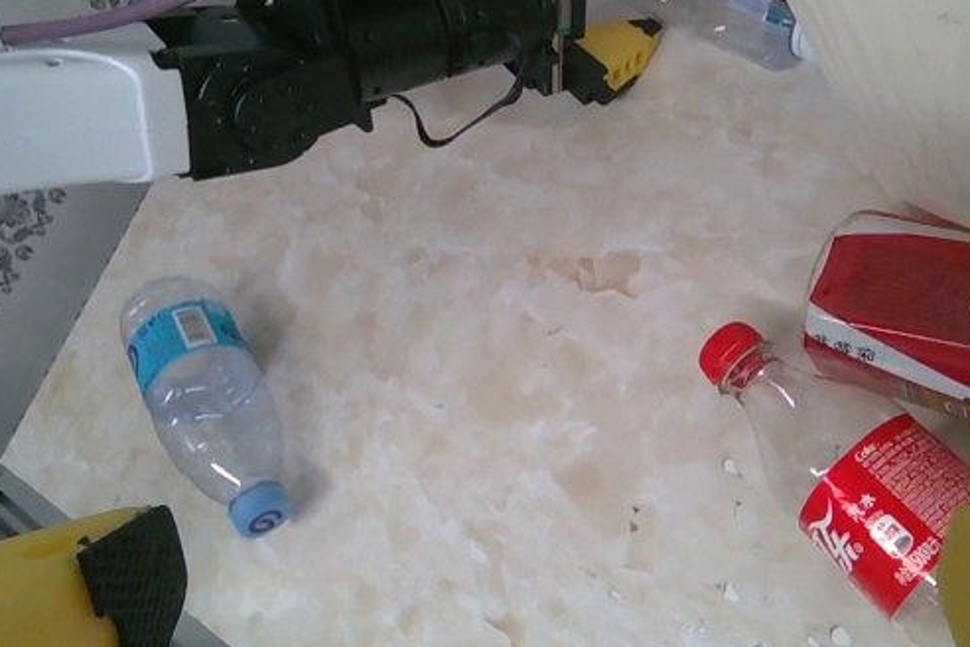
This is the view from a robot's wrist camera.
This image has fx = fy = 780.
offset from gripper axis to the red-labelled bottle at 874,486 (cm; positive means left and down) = [-11, 12]
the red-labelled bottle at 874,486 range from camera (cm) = 27
